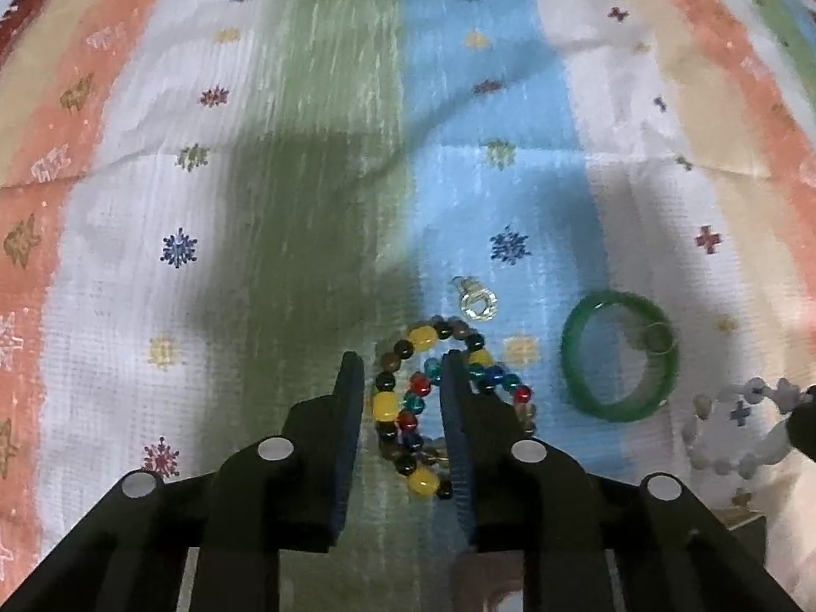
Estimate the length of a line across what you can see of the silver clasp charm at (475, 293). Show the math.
Actual span ≈ 2.4 cm
Edge pixels: (471, 277), (482, 320)
Apparent span = √((482 - 471)² + (320 - 277)²) = 44 px
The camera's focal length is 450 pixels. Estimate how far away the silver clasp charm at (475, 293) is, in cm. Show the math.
Depth = focal length · actual span / apparent span = 450 · 2.4 / 44 = 24.5 cm
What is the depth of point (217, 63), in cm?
28.6
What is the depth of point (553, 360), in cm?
22.3
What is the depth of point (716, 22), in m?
0.366
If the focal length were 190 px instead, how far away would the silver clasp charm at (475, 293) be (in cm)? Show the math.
Depth = focal length · actual span / apparent span = 190 · 2.4 / 44 = 10.4 cm
